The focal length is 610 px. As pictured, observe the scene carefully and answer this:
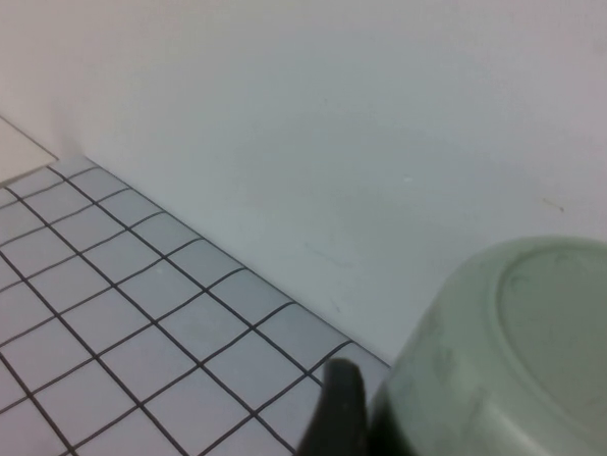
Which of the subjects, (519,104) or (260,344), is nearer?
(519,104)

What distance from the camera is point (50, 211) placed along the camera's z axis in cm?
45.6

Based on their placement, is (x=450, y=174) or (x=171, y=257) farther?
(x=171, y=257)

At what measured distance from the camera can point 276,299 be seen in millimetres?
394

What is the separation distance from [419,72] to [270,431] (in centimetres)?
19.1

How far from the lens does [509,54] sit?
209mm

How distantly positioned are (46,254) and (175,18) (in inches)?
7.40

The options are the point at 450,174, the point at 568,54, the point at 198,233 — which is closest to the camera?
the point at 568,54

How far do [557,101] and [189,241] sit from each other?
11.28 inches

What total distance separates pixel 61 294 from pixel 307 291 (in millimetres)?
153

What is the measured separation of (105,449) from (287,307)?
0.458 ft

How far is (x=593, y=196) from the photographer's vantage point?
213 millimetres

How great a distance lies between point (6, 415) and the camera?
31.0cm

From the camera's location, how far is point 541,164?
22.1 cm

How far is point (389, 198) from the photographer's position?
0.284 m

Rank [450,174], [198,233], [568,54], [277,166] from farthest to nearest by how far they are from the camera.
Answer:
[198,233]
[277,166]
[450,174]
[568,54]

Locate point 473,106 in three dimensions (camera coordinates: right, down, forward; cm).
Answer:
(6.2, -4.4, 22.8)

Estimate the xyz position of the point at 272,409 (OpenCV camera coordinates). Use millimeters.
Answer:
(-16, 96, 325)

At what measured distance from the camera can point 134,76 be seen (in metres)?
0.387

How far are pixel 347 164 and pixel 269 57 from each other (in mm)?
63

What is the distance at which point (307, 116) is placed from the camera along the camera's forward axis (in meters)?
0.295

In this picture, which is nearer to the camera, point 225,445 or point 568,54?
point 568,54

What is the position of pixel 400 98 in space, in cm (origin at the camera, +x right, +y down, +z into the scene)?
(3.9, -5.2, 24.9)
